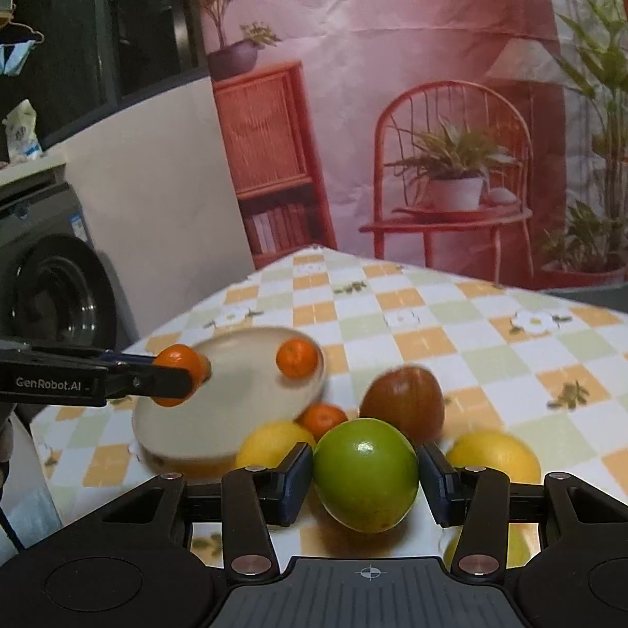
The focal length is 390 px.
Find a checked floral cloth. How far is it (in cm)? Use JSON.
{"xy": [539, 361], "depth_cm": 35.1}
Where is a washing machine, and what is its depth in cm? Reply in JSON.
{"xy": [47, 289], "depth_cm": 91.6}
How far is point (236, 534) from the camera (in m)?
0.07
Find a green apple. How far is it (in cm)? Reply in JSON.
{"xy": [366, 475], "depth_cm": 12.8}
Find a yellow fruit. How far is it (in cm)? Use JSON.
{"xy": [269, 444], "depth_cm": 23.4}
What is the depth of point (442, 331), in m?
0.42
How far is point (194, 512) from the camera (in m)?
0.09
